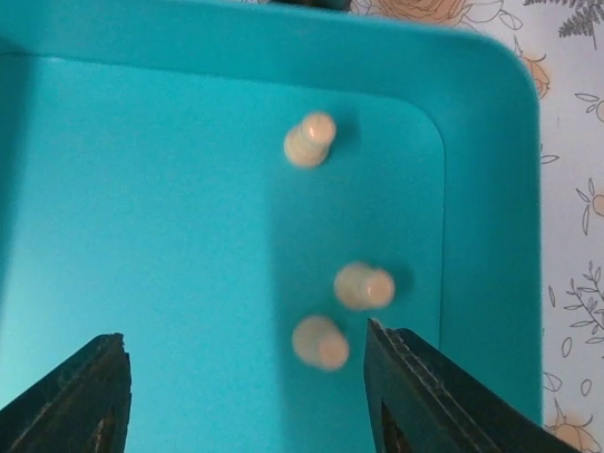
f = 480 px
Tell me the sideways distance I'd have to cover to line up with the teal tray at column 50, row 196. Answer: 7.4cm to the left
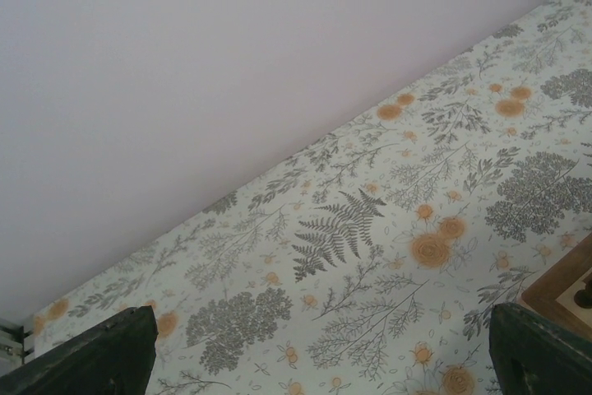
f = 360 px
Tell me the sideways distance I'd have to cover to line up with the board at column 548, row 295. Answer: 21.8cm to the right
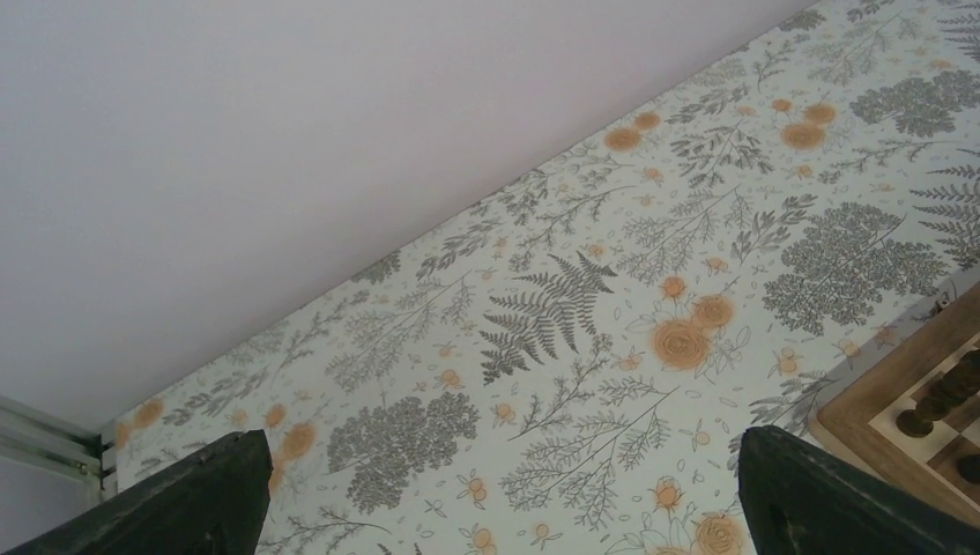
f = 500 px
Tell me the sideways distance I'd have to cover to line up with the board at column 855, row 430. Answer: 22.7cm to the right
